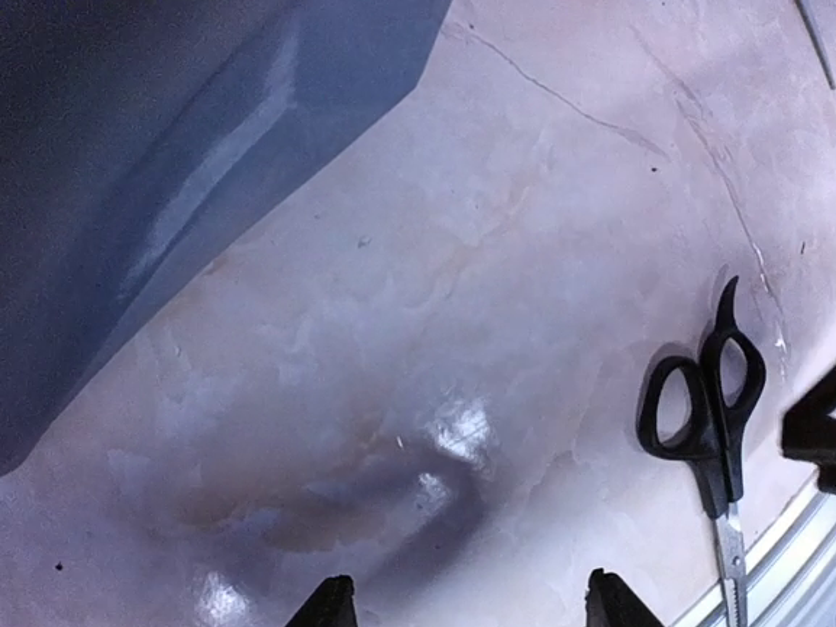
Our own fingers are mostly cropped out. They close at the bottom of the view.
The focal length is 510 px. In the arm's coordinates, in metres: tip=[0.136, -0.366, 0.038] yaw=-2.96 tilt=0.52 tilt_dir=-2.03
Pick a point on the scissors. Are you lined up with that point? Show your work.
Scissors: pixel (706, 443)
Where the gripper would land: (429, 541)
Offset right in the image ≈ 0.088 m
Offset up in the image ≈ 0.016 m
Image right, in the arm's axes = (cos(yaw), sin(yaw)) = (cos(-2.96), sin(-2.96)) = (-0.984, -0.181)
Image up, in the arm's axes = (-sin(yaw), cos(yaw)) = (0.181, -0.984)
Move = offset right * image right + offset up * image up = 0.088 * (-0.984, -0.181) + 0.016 * (0.181, -0.984) = (-0.084, -0.032) m
New position = tip + move = (0.136, -0.366) + (-0.084, -0.032) = (0.052, -0.398) m
Length of the move = sqrt((-0.084)^2 + (-0.032)^2) = 0.090 m
Lined up (within 0.02 m)? 0.090 >= 0.02, so no
